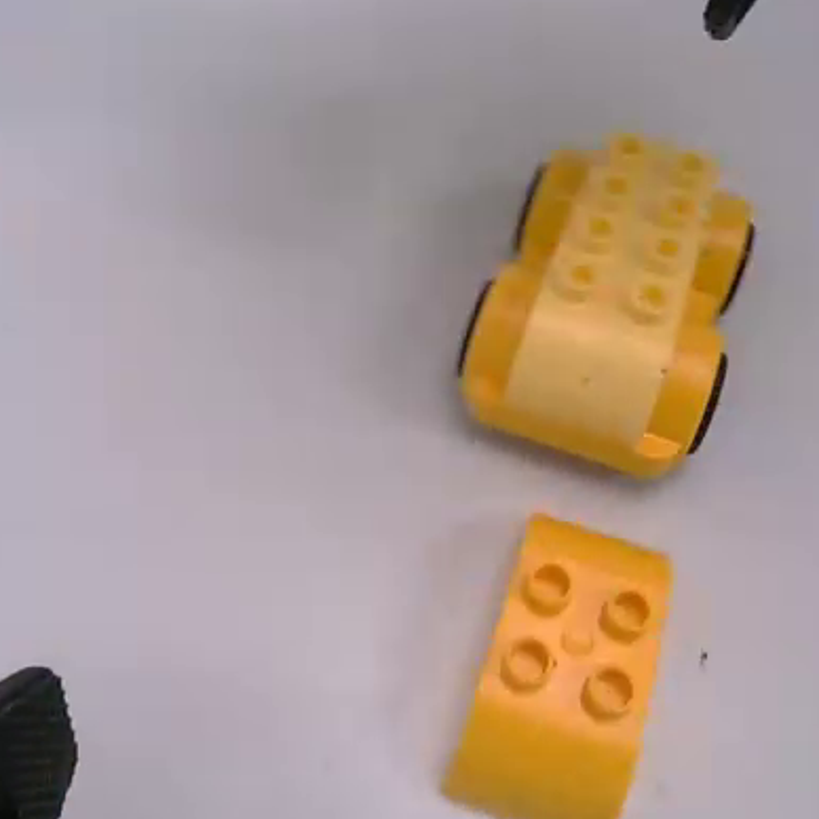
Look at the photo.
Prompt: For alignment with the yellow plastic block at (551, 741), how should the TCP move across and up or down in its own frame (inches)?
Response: 0.6in to the right / 1.9in down.

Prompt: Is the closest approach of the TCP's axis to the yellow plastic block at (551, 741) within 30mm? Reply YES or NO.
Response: NO.

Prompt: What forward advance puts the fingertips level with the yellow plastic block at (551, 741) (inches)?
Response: About 1.5in.

